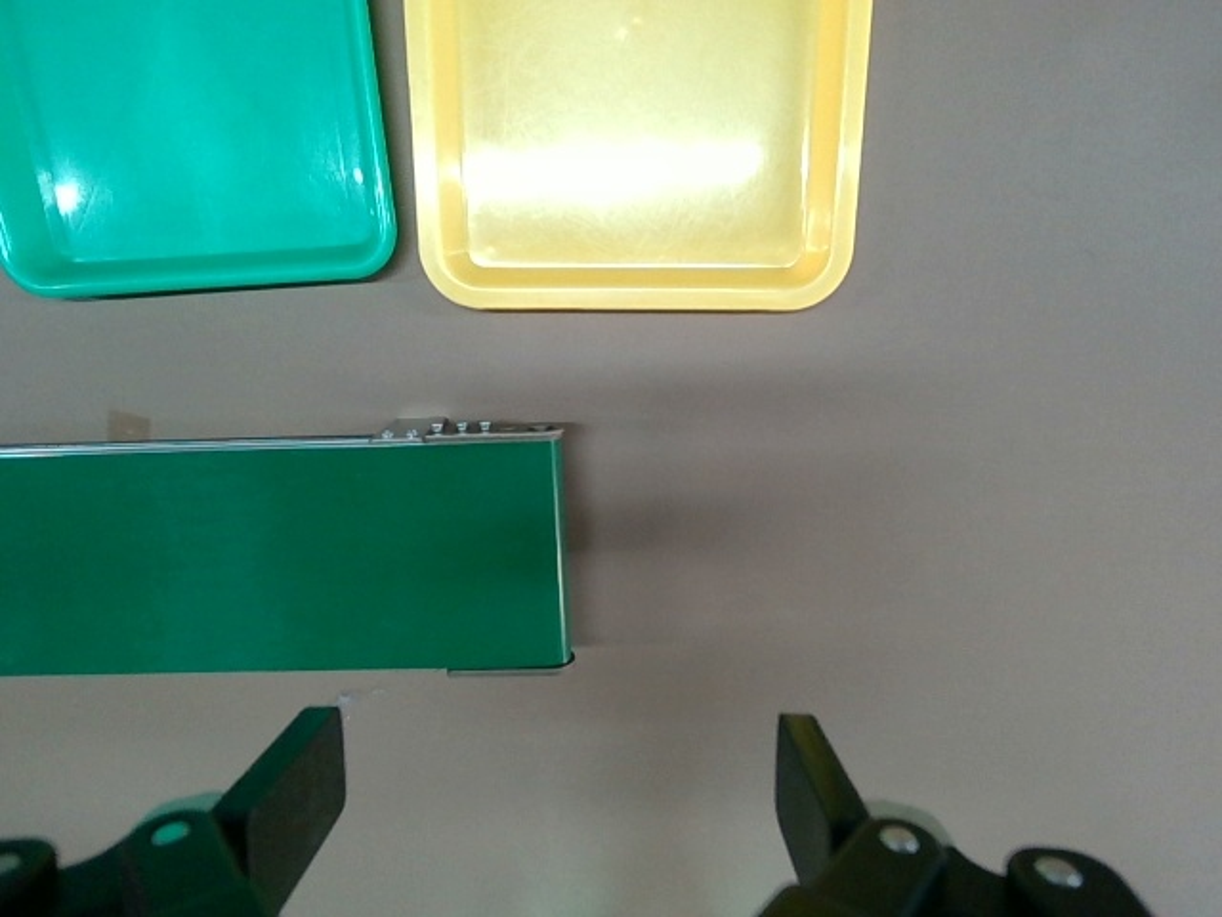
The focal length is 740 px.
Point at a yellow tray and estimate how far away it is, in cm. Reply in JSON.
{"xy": [638, 151], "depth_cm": 45.9}
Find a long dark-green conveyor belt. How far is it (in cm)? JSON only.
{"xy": [266, 554], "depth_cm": 46.1}
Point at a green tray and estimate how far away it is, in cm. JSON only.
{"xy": [191, 144], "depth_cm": 46.2}
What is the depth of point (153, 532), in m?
0.458
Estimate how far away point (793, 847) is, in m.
0.133
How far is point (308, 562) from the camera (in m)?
0.462
